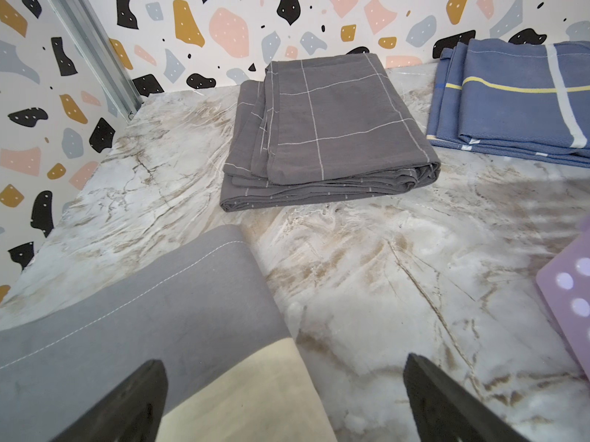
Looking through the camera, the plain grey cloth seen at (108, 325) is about 17.8 centimeters away.
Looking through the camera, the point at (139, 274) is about 20.0 centimeters away.
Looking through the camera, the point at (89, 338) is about 17.3 centimeters away.
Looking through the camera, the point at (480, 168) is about 23.3 centimeters away.
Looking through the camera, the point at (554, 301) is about 15.4 centimeters away.
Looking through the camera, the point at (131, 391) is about 7.3 centimeters away.
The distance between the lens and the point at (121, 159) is 30.9 centimeters.
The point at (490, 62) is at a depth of 32.0 centimeters.
